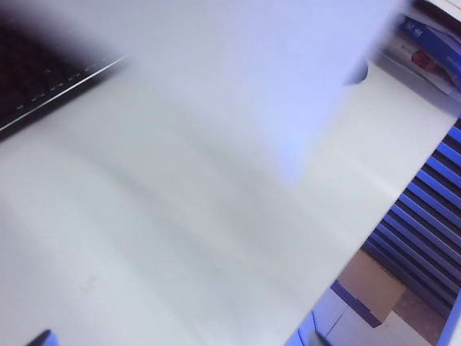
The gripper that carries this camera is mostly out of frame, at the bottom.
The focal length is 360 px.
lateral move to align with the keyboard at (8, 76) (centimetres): left: 20
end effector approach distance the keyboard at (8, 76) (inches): 12
